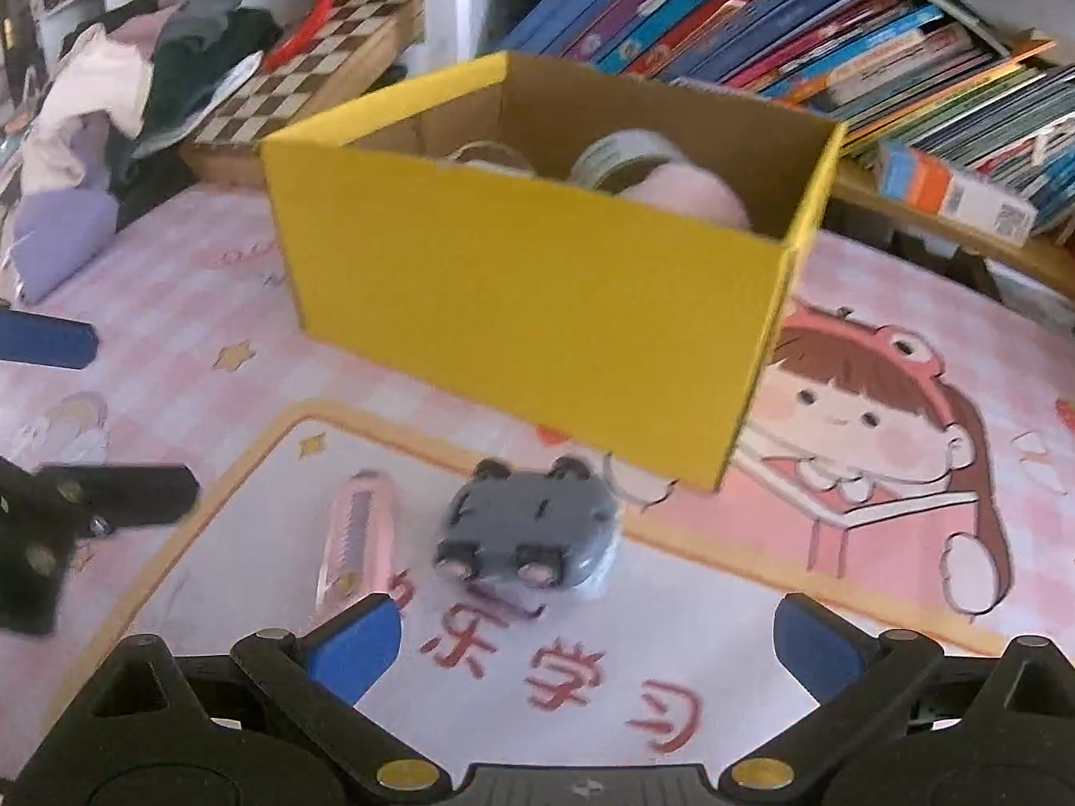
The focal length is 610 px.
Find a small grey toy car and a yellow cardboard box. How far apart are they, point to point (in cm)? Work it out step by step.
Small grey toy car: pixel (522, 536), depth ≈ 18.0 cm
Yellow cardboard box: pixel (522, 291), depth ≈ 21.8 cm
Offset across the image ≈ 8.5 cm
Depth offset = 21.8 − 18.0 = 3.8 cm
Straight-line distance = √(offset across the image² + depth offset²) = √(8.5² + 3.8²) = 9.3 cm
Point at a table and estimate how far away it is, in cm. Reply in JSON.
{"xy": [1047, 484], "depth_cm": 26.9}
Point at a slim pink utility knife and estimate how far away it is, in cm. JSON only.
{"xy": [354, 540], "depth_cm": 20.6}
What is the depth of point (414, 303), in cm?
24.9
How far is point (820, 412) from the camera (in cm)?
29.1
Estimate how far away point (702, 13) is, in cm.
42.5
